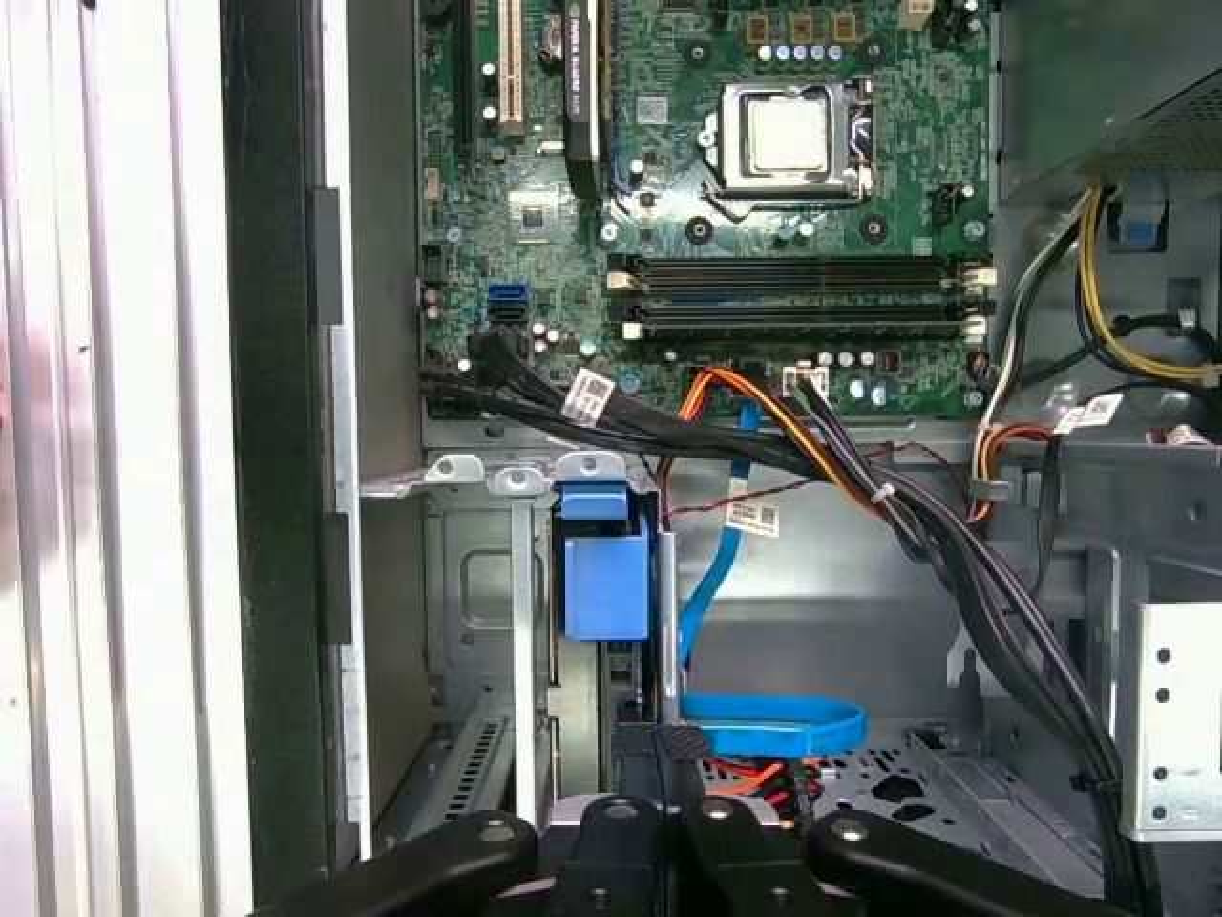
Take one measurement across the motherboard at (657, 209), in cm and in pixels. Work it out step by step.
True size ≈ 24.4 cm
Opposite edges: (424, 209), (988, 209)
Size in the image = 988 − 424 = 564 px
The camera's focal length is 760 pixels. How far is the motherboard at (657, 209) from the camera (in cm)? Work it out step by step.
Depth = focal length × true size / size in the image = 760 × 24.4 / 564 = 32.9 cm
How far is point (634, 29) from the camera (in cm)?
32.4
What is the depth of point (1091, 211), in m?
0.308
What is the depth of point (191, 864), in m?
0.363
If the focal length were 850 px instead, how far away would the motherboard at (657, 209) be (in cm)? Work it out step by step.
Depth = focal length × true size / size in the image = 850 × 24.4 / 564 = 36.8 cm
